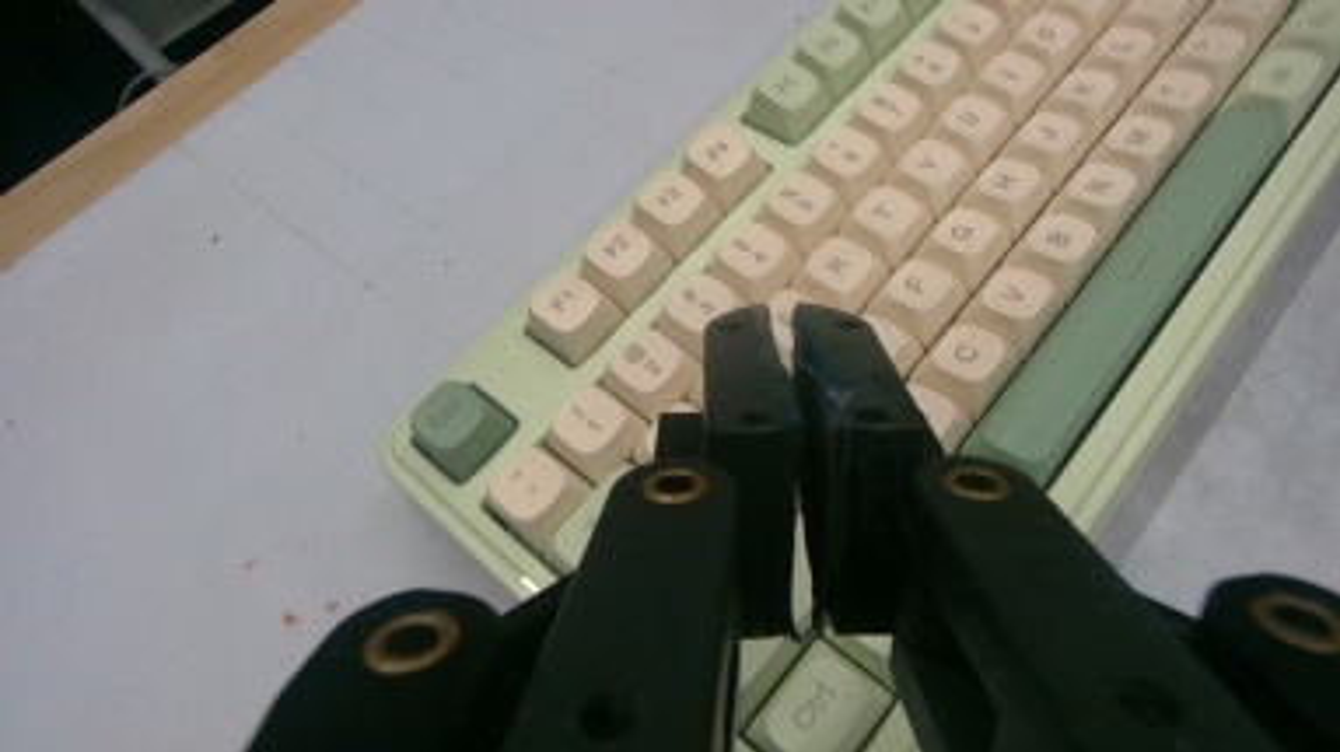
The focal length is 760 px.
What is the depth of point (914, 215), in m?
0.183
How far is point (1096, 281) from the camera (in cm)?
16.8
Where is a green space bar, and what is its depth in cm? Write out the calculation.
Location: (1047, 407)
Edges: (1101, 267), (1163, 313)
Apparent size = √((1163 − 1101)² + (313 − 267)²) = 77 px
True size ≈ 1.6 cm
Distance = focal length × true size ÷ apparent size = 760 × 1.6 ÷ 77 = 15.8 cm
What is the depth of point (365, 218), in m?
0.272
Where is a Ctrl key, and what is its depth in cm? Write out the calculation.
Location: (820, 715)
Edges: (781, 690), (858, 750)
Apparent size = √((858 − 781)² + (750 − 690)²) = 98 px
True size ≈ 1.7 cm
Distance = focal length × true size ÷ apparent size = 760 × 1.7 ÷ 98 = 13.2 cm
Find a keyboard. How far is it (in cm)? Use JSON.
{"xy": [1023, 176], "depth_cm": 18.3}
